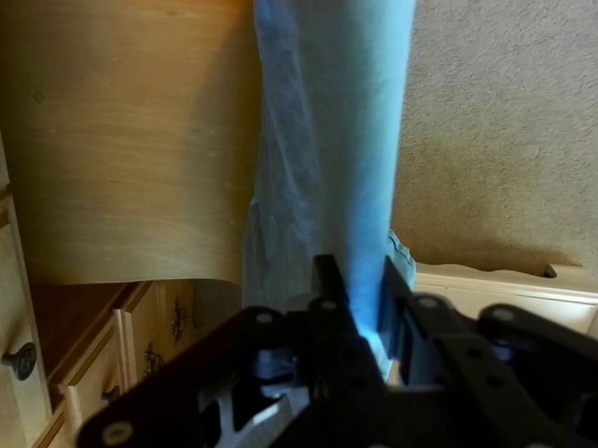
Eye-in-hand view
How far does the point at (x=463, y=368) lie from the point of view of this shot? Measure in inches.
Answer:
About 3.7in.
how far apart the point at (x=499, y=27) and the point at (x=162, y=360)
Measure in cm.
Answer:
About 86.8cm.
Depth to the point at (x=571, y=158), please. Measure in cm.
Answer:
About 91.0cm.
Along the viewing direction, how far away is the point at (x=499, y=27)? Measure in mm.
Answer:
About 822mm.
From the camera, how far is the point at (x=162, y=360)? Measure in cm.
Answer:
About 87.5cm.
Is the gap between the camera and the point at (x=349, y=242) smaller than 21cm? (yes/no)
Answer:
Yes.
